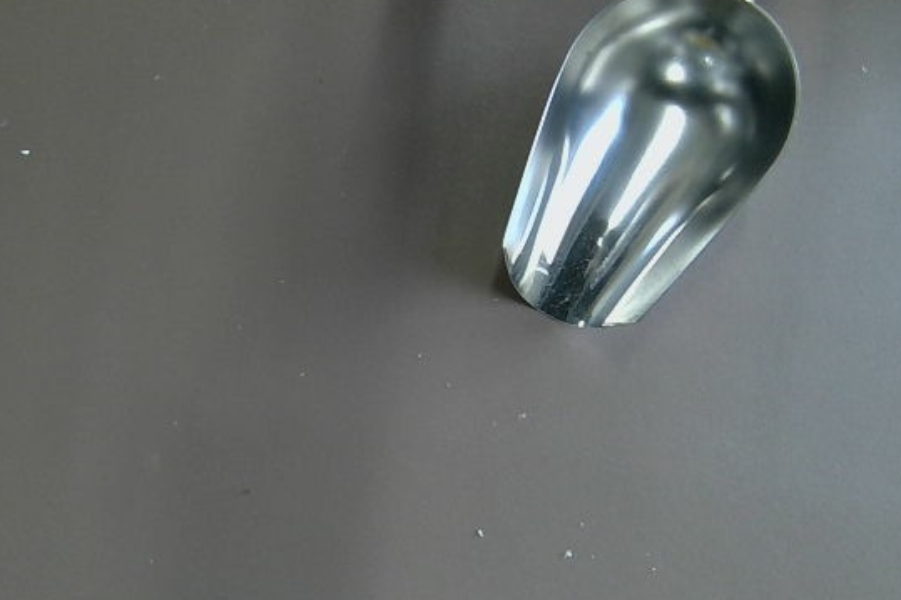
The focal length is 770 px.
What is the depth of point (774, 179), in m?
0.356
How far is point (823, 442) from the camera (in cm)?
34.4
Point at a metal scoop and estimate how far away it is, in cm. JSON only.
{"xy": [671, 104], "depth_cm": 33.2}
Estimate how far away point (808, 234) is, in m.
0.353
